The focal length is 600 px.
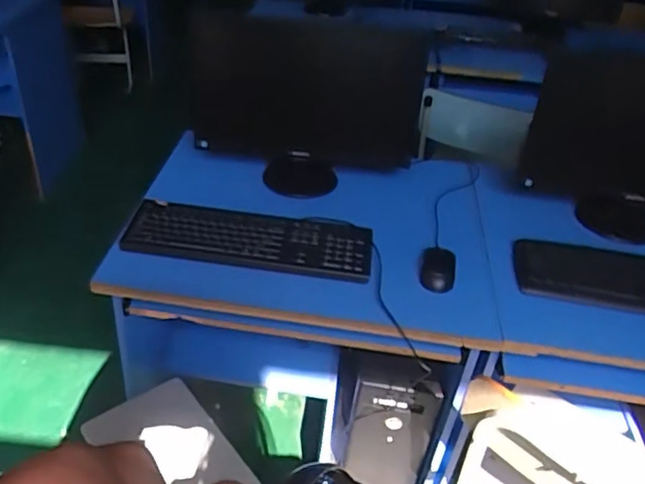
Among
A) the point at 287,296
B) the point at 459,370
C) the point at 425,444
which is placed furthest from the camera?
the point at 425,444

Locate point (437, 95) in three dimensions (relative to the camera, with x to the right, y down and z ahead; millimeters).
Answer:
(400, -511, 2136)

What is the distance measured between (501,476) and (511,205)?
1.961 feet

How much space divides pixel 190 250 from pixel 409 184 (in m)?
0.559

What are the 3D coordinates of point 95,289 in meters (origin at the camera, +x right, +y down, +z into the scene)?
(-0.402, 0.085, 1.046)

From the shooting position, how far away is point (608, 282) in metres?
1.243

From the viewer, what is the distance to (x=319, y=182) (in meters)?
1.363

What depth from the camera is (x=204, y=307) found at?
105.5 cm

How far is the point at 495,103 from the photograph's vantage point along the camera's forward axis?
7.305 feet

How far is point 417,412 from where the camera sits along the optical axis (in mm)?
1305

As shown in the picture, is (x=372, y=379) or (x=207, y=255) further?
(x=372, y=379)

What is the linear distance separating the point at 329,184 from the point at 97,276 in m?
0.551

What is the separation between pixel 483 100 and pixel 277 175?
3.906 feet

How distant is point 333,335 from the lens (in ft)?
3.674

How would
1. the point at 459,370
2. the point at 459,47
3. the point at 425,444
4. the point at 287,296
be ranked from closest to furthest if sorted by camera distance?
the point at 287,296
the point at 459,370
the point at 425,444
the point at 459,47

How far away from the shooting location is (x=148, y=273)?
1064 millimetres

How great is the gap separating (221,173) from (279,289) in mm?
428

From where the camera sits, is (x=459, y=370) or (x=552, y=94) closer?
(x=459, y=370)

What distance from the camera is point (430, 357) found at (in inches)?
45.87

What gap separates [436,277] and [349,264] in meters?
0.164

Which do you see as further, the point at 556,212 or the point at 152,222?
the point at 556,212

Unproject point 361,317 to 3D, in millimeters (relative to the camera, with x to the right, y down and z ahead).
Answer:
(67, 130, 1044)

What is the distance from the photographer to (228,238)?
45.71 inches
